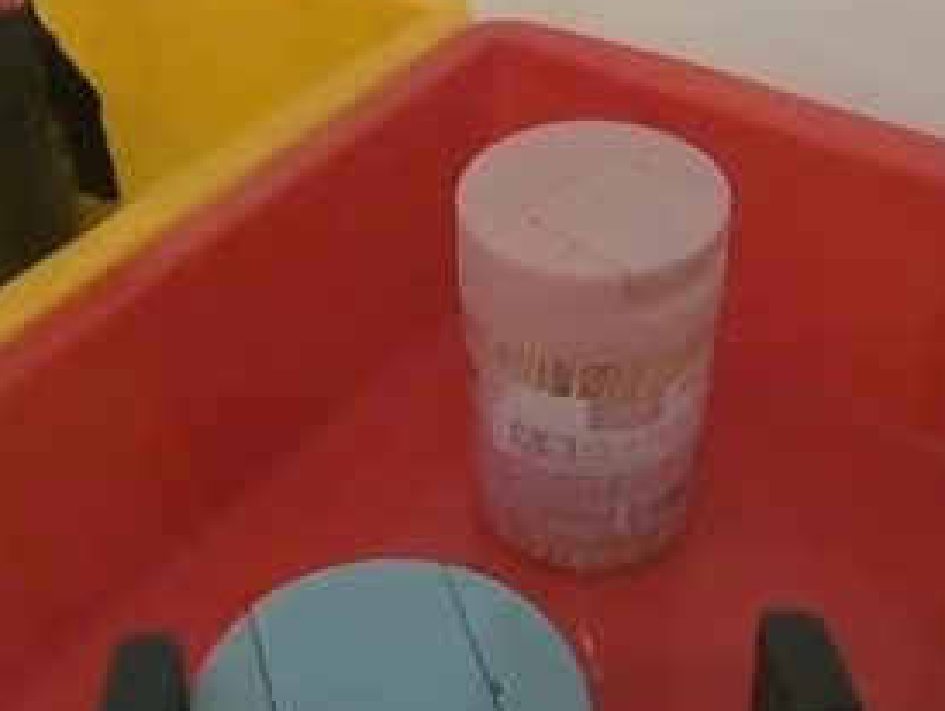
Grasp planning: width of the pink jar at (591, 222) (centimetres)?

4.4cm

